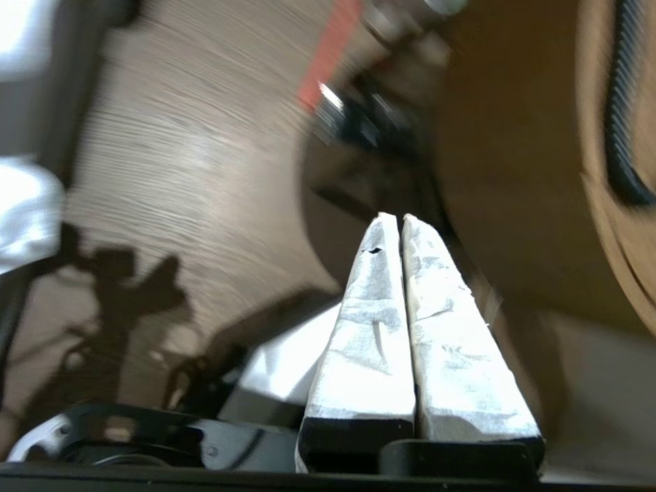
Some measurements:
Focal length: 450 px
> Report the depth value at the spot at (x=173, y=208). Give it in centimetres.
77.4 cm
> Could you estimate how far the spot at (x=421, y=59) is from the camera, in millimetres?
907 mm
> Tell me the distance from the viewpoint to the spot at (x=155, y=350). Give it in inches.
31.4 in
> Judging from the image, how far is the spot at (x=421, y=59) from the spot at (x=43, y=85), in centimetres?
72.1 cm
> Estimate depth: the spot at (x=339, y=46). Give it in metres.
0.854 m
